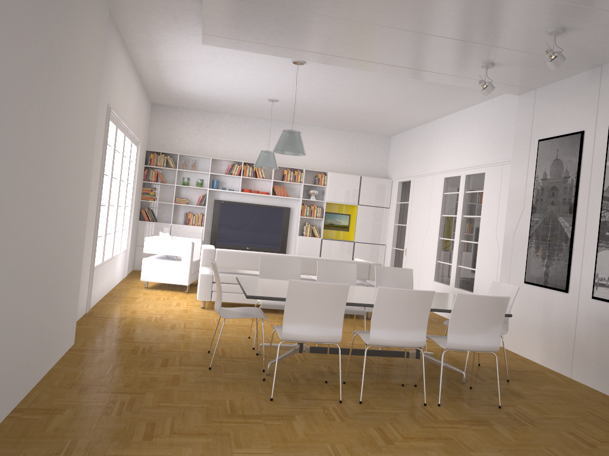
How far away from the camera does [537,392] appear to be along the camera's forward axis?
4916 mm

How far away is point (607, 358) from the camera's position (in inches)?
201

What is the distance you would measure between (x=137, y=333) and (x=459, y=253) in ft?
17.3

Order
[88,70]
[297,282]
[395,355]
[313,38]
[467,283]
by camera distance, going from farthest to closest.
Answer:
[467,283] → [313,38] → [395,355] → [88,70] → [297,282]

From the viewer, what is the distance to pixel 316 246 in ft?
37.7

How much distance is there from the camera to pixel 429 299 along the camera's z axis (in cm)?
416

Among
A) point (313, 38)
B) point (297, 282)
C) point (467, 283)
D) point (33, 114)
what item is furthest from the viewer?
point (467, 283)

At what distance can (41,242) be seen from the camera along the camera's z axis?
3565 mm

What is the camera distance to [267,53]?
6.31 m

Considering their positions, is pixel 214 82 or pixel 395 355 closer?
pixel 395 355

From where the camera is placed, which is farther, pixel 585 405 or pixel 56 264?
pixel 585 405

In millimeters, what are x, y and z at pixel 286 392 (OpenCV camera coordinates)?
(-140, 1396, 4194)

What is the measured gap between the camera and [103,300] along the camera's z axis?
23.6ft

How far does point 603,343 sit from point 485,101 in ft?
14.0

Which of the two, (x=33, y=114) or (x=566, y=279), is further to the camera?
(x=566, y=279)

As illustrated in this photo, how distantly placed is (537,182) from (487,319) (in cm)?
282

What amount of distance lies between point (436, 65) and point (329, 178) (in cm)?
559

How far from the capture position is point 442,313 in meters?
8.86

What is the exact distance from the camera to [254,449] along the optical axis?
10.2 ft

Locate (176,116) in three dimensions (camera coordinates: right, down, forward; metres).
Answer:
(-2.72, -2.14, 11.25)

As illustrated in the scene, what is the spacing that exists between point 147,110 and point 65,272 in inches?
267

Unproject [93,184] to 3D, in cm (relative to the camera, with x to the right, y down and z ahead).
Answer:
(-239, -36, 596)

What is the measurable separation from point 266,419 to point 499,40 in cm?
410
